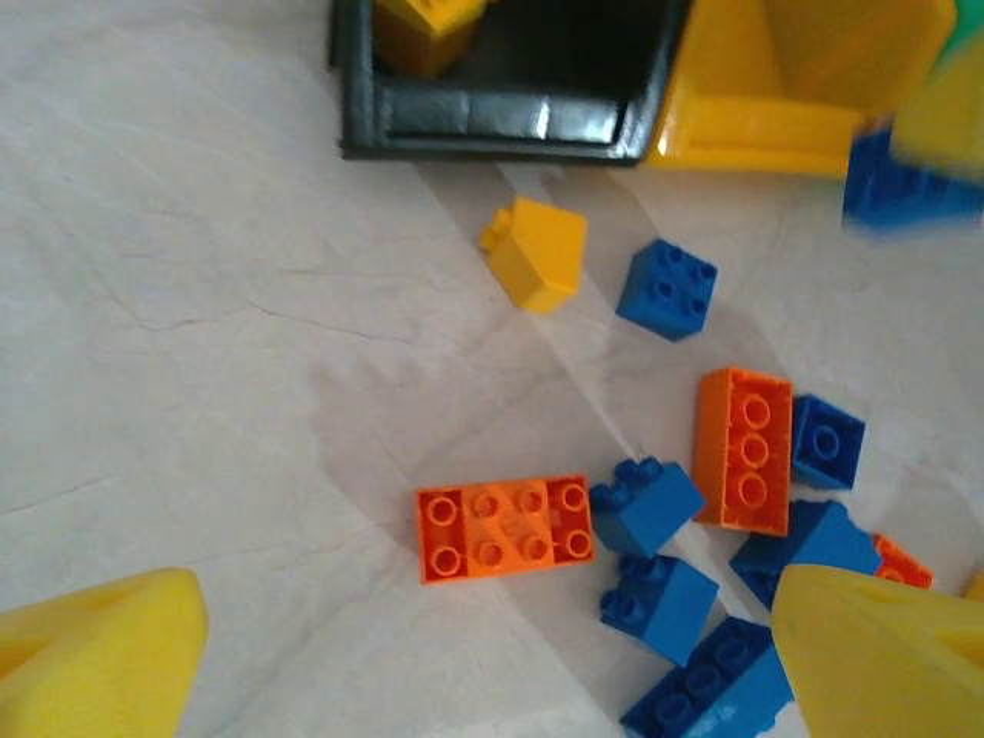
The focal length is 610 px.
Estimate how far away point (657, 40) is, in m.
0.213
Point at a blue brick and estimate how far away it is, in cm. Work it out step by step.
Location: (668, 288)
Endpoints: (628, 271), (706, 309)
Size in the image = √((706 − 628)² + (309 − 271)²) = 87 px
Actual size ≈ 3.6 cm
Distance from the camera = focal length × actual size ÷ size in the image = 610 × 3.6 ÷ 87 = 25.2 cm
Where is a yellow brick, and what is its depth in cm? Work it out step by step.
Location: (534, 239)
Endpoints: (517, 304), (546, 205)
Size in the image = √((546 − 517)² + (304 − 205)²) = 103 px
Actual size ≈ 4.0 cm
Distance from the camera = focal length × actual size ÷ size in the image = 610 × 4.0 ÷ 103 = 23.7 cm
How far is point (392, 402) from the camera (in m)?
0.226
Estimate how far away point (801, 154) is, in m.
0.261
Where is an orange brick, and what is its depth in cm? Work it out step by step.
Location: (740, 475)
Endpoints: (739, 528), (745, 371)
Size in the image = √((745 − 739)² + (528 − 371)²) = 157 px
Actual size ≈ 6.3 cm
Distance from the camera = focal length × actual size ÷ size in the image = 610 × 6.3 ÷ 157 = 24.5 cm
